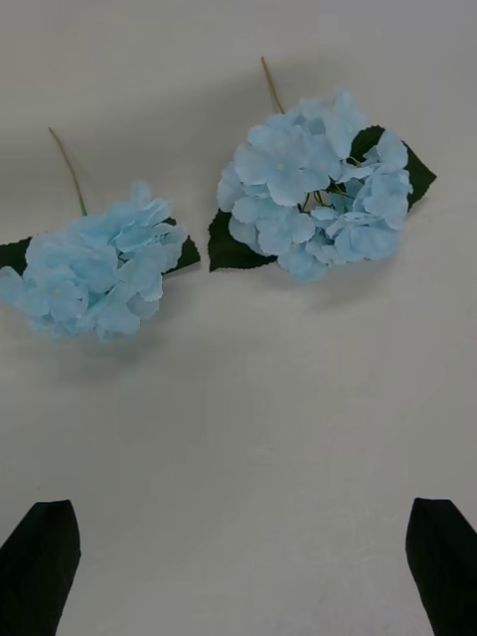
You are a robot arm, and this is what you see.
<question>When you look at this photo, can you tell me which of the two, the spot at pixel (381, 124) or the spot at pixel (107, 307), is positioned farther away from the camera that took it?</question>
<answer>the spot at pixel (381, 124)</answer>
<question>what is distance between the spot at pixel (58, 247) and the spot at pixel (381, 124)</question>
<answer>roughly 358 mm</answer>
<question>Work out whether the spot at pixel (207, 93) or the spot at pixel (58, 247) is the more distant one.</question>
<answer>the spot at pixel (207, 93)</answer>
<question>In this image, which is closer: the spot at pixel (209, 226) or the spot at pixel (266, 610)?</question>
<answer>the spot at pixel (266, 610)</answer>
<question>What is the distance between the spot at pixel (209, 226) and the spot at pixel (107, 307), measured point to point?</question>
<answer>roughly 142 mm</answer>
